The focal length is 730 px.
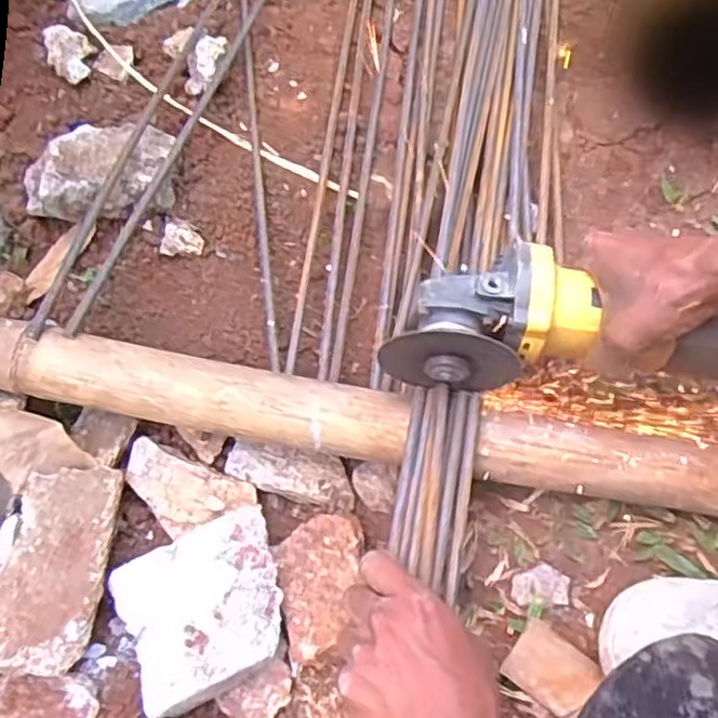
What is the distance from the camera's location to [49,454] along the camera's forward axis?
527 mm

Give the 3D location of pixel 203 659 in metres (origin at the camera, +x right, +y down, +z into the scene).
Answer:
(-0.094, 0.182, 0.445)

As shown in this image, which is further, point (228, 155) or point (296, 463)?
point (228, 155)

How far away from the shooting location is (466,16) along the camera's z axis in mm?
709

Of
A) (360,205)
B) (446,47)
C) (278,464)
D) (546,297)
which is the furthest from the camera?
(446,47)

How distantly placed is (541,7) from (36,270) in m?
0.531

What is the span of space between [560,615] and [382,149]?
41.1 centimetres

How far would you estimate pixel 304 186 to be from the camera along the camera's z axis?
0.636 meters

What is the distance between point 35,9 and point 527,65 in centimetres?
49.1

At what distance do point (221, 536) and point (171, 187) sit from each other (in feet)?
1.027

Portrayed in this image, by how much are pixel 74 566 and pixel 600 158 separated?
539mm

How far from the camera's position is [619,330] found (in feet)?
1.398

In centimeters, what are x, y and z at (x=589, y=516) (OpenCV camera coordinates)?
(16.3, 11.1, 51.6)

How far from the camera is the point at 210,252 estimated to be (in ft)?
2.027

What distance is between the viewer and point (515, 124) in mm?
632

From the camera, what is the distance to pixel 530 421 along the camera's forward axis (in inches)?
19.13

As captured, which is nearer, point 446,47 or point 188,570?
point 188,570

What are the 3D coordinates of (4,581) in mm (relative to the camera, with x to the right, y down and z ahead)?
(-229, 144, 474)

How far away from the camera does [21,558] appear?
18.97 inches

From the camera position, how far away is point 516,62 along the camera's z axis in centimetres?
66.6

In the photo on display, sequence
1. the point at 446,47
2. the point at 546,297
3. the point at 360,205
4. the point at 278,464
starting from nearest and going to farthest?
the point at 546,297 < the point at 278,464 < the point at 360,205 < the point at 446,47

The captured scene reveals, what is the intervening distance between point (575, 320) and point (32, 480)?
387 mm

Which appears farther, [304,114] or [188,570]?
[304,114]
